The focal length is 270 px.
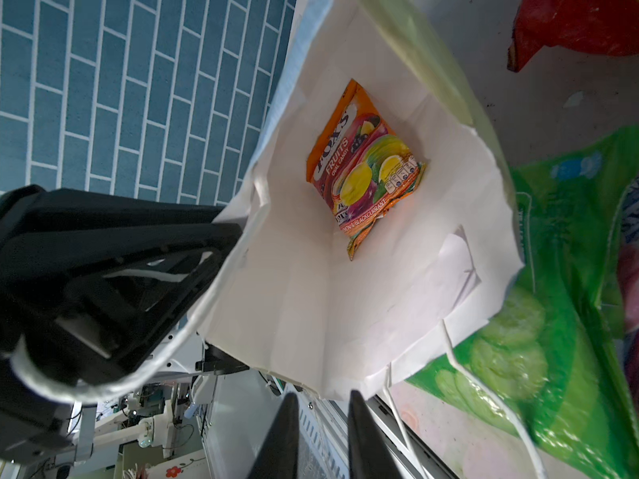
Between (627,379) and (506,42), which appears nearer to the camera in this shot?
(627,379)

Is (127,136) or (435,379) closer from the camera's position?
(435,379)

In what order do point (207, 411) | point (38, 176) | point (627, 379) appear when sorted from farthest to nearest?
1. point (207, 411)
2. point (38, 176)
3. point (627, 379)

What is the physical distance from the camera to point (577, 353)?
135 mm

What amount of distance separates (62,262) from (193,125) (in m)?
0.628

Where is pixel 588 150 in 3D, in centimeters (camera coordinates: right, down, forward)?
(16.1, -5.0, 16.5)

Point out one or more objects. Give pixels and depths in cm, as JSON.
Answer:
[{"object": "orange packet", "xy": [364, 174], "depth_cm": 25.9}]

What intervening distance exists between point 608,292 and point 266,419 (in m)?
0.546

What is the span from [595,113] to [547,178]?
74 millimetres

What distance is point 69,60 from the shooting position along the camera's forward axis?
48.2 centimetres

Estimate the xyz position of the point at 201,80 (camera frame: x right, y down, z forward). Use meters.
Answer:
(-0.262, -0.329, 0.607)

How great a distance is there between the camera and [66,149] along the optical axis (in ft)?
1.671

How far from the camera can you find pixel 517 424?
0.142 metres

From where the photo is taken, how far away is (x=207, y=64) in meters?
0.605

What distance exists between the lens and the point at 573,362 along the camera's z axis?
0.444 ft

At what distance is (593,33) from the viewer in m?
0.179

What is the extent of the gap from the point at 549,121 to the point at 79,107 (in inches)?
27.86

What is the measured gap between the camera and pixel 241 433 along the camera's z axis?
23.84 inches
